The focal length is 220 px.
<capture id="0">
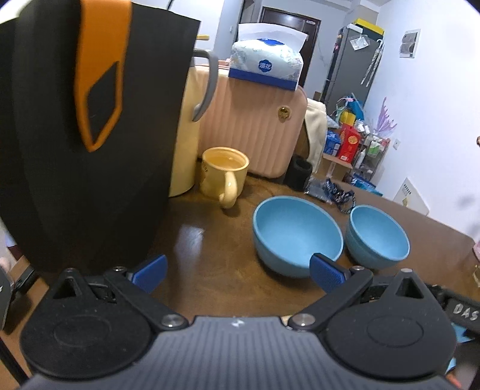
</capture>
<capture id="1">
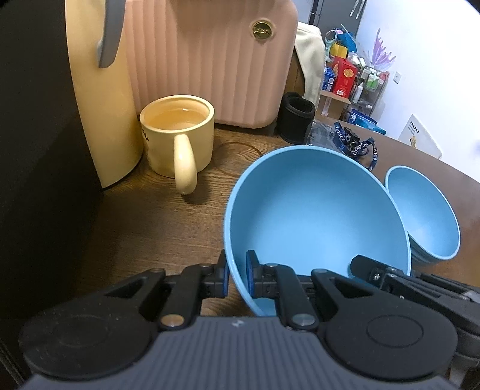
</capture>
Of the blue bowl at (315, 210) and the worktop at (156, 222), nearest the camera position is the blue bowl.
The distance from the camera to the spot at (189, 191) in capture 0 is 47.8cm.
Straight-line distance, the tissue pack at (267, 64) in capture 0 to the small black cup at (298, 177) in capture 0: 27.9cm.
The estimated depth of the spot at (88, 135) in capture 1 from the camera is 19.9cm.
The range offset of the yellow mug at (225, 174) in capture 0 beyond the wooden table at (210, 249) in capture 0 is 5.8cm.
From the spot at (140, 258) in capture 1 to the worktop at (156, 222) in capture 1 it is 4.9cm.
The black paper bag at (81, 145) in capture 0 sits 12.4cm from the camera.
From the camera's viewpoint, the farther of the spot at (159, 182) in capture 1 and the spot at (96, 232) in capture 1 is the spot at (159, 182) in capture 1.
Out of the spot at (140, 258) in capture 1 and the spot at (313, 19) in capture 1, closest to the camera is the spot at (140, 258) in capture 1.
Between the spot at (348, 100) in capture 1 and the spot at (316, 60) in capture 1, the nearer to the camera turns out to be the spot at (316, 60) in capture 1.
